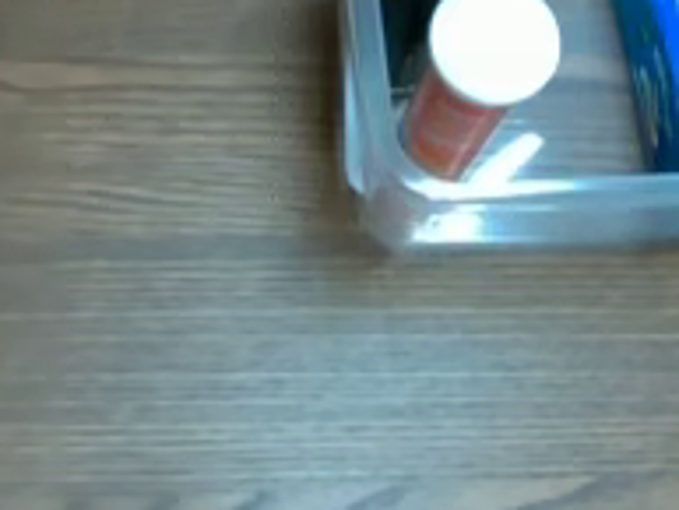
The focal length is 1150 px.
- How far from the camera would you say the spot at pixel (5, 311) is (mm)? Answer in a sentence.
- The depth of the spot at pixel (5, 311) is 397 millimeters.
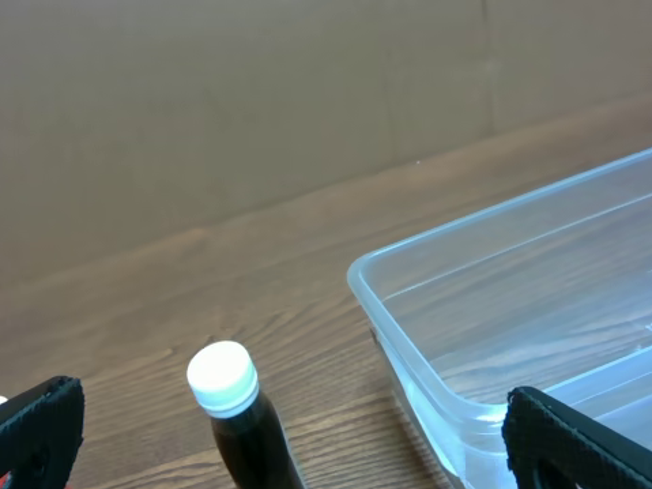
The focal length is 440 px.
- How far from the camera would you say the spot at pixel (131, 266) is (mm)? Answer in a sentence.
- The depth of the spot at pixel (131, 266) is 551 millimeters.
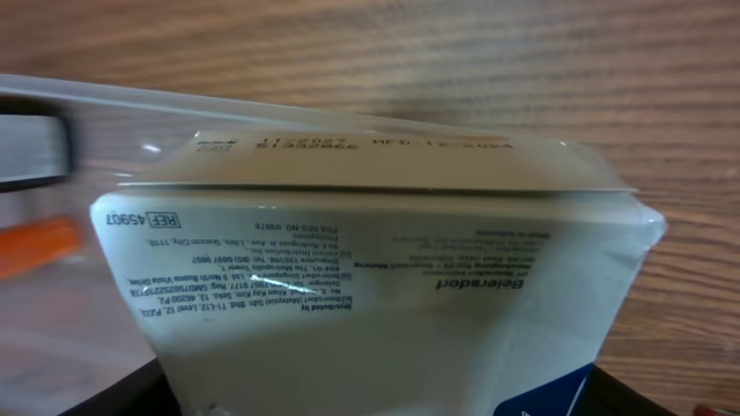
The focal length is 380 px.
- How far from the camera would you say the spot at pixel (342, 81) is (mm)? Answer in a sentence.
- The depth of the spot at pixel (342, 81) is 203 millimeters.
